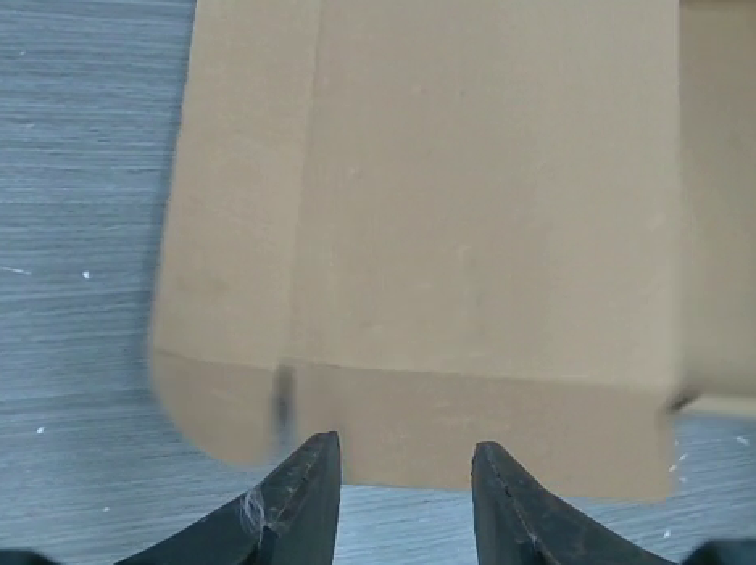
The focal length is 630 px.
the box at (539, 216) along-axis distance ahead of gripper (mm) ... 193
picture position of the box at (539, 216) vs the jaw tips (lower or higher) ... higher
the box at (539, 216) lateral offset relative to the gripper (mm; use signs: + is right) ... 70
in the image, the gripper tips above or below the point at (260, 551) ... above
